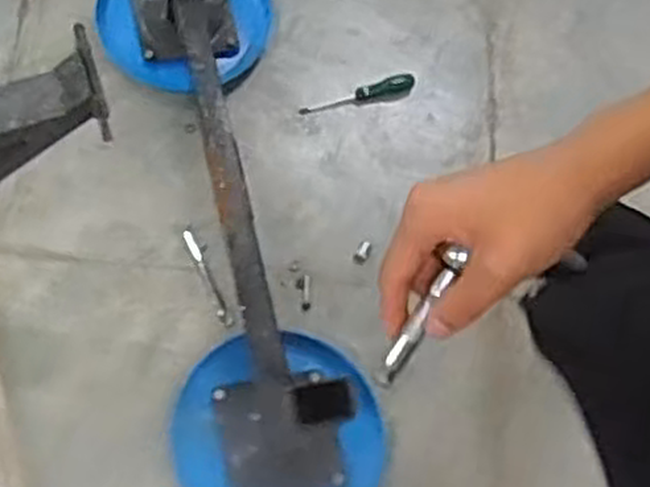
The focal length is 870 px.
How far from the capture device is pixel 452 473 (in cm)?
130.9

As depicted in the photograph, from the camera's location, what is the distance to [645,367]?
0.742m

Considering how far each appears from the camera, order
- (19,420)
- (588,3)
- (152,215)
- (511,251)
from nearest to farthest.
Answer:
(511,251) → (19,420) → (152,215) → (588,3)

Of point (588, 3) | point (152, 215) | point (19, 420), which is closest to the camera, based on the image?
point (19, 420)

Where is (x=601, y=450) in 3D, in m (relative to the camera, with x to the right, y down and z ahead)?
(0.209, 0.159, 0.744)

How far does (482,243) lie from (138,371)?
3.036ft

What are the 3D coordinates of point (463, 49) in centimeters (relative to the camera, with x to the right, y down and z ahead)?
(22.6, -32.8, 150.2)

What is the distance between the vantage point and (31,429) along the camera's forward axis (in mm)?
1214

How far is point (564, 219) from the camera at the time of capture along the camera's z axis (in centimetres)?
43.7

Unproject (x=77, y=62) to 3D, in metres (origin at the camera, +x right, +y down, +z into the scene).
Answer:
(-0.264, -0.193, 0.894)

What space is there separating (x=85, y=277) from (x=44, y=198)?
0.138 m

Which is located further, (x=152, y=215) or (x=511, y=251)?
(x=152, y=215)

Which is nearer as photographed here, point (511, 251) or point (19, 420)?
point (511, 251)

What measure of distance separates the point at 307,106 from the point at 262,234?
232 mm

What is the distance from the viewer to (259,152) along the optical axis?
4.535 feet

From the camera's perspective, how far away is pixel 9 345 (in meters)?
1.236

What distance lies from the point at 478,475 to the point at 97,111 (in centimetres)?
76.2

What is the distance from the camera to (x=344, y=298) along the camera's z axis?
1.334 meters

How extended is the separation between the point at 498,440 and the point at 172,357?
48.1 centimetres

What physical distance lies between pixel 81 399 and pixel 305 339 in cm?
33.6

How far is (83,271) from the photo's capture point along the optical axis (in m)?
1.298

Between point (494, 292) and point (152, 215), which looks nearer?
point (494, 292)

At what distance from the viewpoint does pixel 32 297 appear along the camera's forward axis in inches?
49.92
